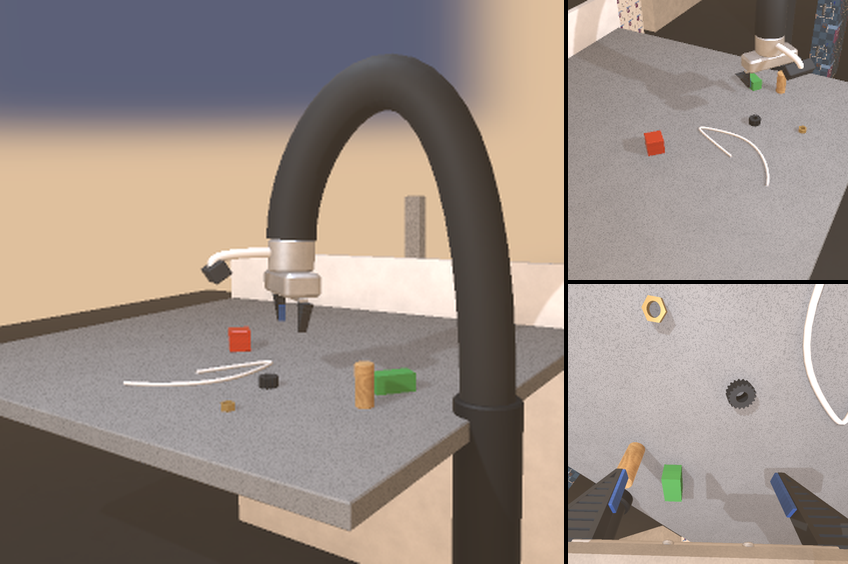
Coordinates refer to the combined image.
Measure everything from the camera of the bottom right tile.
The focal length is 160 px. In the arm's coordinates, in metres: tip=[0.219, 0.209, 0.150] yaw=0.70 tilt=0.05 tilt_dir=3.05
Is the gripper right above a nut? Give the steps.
Nut: at (647, 310)
Spot straight below the gripper: (697, 408)
Gap right in the picture: about -0.052 m
Gap up in the picture: about 0.104 m
Picture right, in the arm's axes = (cos(yaw), sin(yaw)) = (cos(0.70), sin(0.70)) = (0.765, 0.644)
Picture up, in the arm's axes = (-sin(yaw), cos(yaw)) = (-0.644, 0.765)
Move = gap right * picture right + gap up * picture up = -0.052 * (0.765, 0.644) + 0.104 * (-0.644, 0.765) = (-0.107, 0.046) m
Target = tip + move = (0.219, 0.209) + (-0.107, 0.046) = (0.112, 0.255) m
Distance to move = sqrt((-0.107)^2 + 0.046^2) = 0.116 m
Lined up (within 0.02 m)? 0.116 >= 0.02, so no
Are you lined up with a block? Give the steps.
Block: at (673, 483)
Spot straight below the gripper: (697, 408)
Gap right in the picture: about -0.034 m
Gap up in the picture: about -0.121 m
Picture right, in the arm's axes = (cos(yaw), sin(yaw)) = (cos(0.70), sin(0.70)) = (0.765, 0.644)
Picture up, in the arm's axes = (-sin(yaw), cos(yaw)) = (-0.644, 0.765)
Move = gap right * picture right + gap up * picture up = -0.034 * (0.765, 0.644) + (-0.121) * (-0.644, 0.765) = (0.052, -0.114) m
Target = tip + move = (0.219, 0.209) + (0.052, -0.114) = (0.271, 0.095) m
Distance to move = sqrt(0.052^2 + (-0.114)^2) = 0.125 m
Lined up (within 0.02 m)? 0.125 >= 0.02, so no
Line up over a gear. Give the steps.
Gear: at (742, 398)
Spot straight below the gripper: (697, 408)
Gap right in the picture: about 0.051 m
Gap up in the picture: about 0.020 m
Picture right, in the arm's axes = (cos(yaw), sin(yaw)) = (cos(0.70), sin(0.70)) = (0.765, 0.644)
Picture up, in the arm's axes = (-sin(yaw), cos(yaw)) = (-0.644, 0.765)
Move = gap right * picture right + gap up * picture up = 0.051 * (0.765, 0.644) + 0.020 * (-0.644, 0.765) = (0.026, 0.048) m
Target = tip + move = (0.219, 0.209) + (0.026, 0.048) = (0.245, 0.257) m
Distance to move = sqrt(0.026^2 + 0.048^2) = 0.055 m
Lined up already (within 0.02 m)? 0.055 >= 0.02, so no
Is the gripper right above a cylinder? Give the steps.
Cylinder: at (632, 461)
Spot straight below the gripper: (697, 408)
Gap right in the picture: about -0.086 m
Gap up in the picture: about -0.066 m
Picture right, in the arm's axes = (cos(yaw), sin(yaw)) = (cos(0.70), sin(0.70)) = (0.765, 0.644)
Picture up, in the arm's axes = (-sin(yaw), cos(yaw)) = (-0.644, 0.765)
Move = gap right * picture right + gap up * picture up = -0.086 * (0.765, 0.644) + (-0.066) * (-0.644, 0.765) = (-0.023, -0.106) m
Target = tip + move = (0.219, 0.209) + (-0.023, -0.106) = (0.196, 0.103) m
Distance to move = sqrt((-0.023)^2 + (-0.106)^2) = 0.108 m
Lined up (within 0.02 m)? 0.108 >= 0.02, so no
